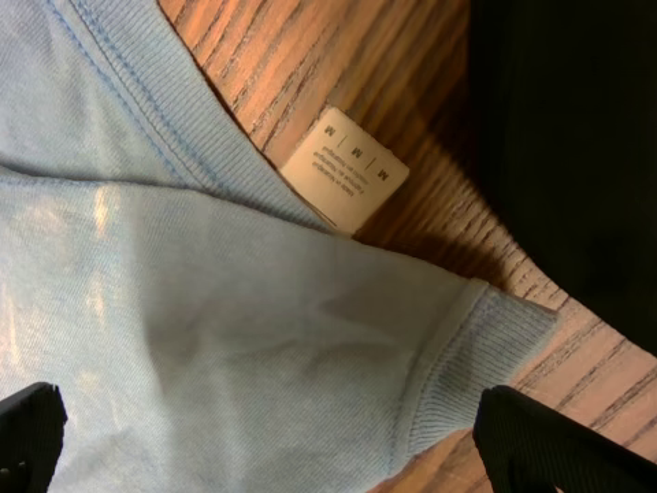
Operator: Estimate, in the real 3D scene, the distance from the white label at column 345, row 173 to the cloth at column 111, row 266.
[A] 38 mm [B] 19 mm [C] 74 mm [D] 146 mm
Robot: C
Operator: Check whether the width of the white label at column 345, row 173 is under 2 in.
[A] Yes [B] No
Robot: A
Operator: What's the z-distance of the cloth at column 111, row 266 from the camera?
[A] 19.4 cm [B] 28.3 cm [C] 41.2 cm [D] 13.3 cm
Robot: D
